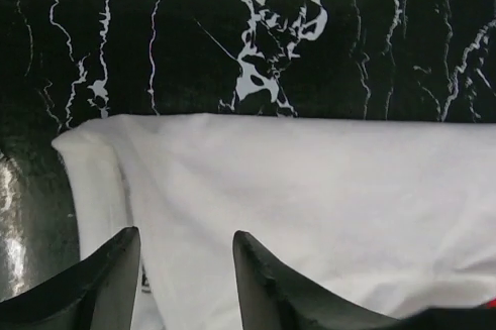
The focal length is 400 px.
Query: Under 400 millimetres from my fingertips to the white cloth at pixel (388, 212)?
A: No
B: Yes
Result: B
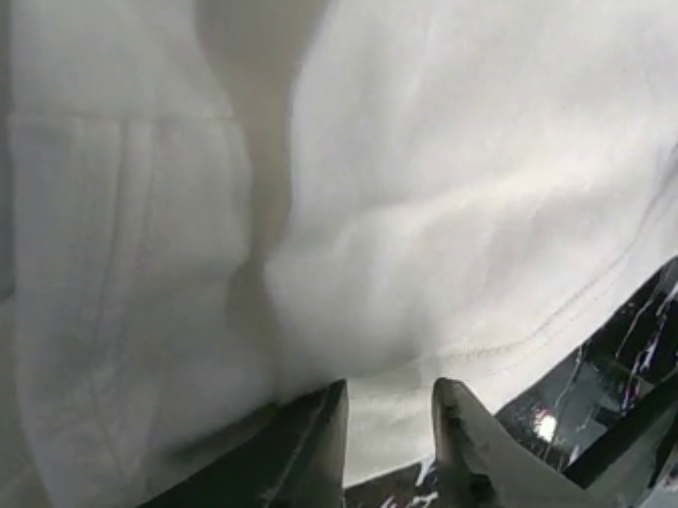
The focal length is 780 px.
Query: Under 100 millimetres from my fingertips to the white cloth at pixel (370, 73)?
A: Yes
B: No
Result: A
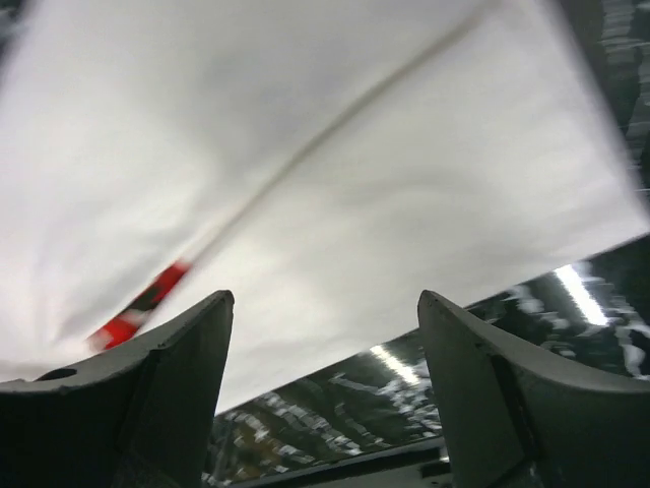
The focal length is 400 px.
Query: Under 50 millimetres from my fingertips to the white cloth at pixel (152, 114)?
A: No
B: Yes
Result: A
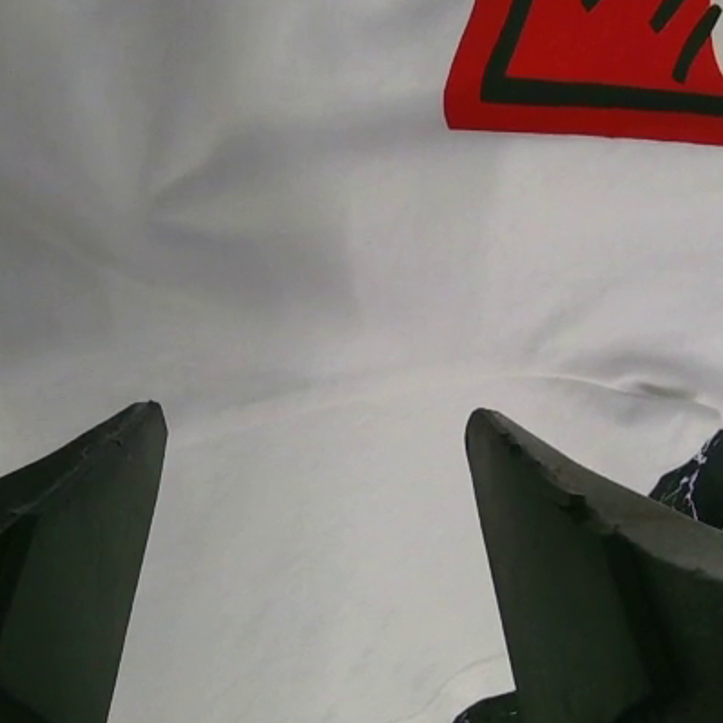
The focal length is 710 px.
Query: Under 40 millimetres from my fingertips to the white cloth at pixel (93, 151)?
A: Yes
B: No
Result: B
